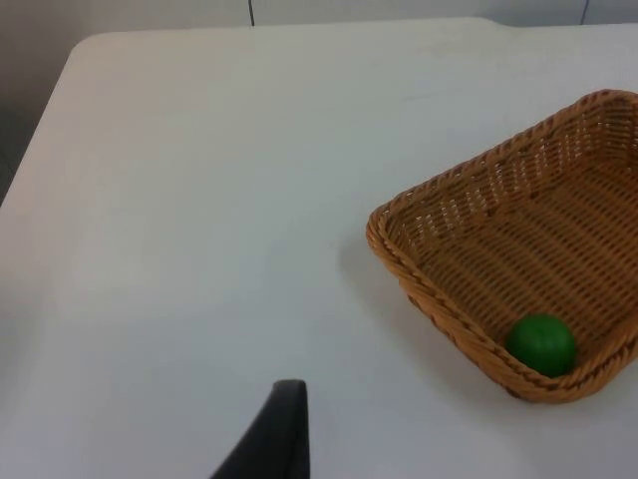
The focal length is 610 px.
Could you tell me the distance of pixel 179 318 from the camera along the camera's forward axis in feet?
1.58

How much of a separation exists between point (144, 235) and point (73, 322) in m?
0.10

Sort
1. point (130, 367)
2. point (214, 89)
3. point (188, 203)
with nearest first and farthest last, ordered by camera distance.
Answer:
1. point (130, 367)
2. point (188, 203)
3. point (214, 89)

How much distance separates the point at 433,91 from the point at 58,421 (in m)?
0.48

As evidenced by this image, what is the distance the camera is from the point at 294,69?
705mm

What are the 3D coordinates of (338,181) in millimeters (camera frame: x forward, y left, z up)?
(578, -15, 66)

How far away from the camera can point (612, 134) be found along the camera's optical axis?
566mm

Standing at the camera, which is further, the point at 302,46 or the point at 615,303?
the point at 302,46

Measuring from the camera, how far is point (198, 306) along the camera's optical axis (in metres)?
0.49

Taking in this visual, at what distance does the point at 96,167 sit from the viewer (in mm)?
603

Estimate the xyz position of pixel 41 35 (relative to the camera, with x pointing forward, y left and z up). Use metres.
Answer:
(0.787, 0.359, 0.274)

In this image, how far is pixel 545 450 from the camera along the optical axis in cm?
40.3

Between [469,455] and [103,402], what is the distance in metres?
0.25

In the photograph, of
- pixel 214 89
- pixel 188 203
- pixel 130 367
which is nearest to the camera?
pixel 130 367

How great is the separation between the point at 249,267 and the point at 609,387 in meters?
0.29

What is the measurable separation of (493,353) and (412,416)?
75mm

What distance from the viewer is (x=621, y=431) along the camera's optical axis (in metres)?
0.41

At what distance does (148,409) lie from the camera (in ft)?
1.41

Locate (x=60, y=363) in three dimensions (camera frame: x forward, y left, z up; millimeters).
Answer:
(457, 195, -84)

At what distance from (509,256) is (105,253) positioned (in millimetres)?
342

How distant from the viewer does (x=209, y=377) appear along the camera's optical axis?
446 millimetres

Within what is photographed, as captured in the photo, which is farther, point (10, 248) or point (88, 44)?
point (88, 44)

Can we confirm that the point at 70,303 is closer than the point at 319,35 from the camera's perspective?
Yes
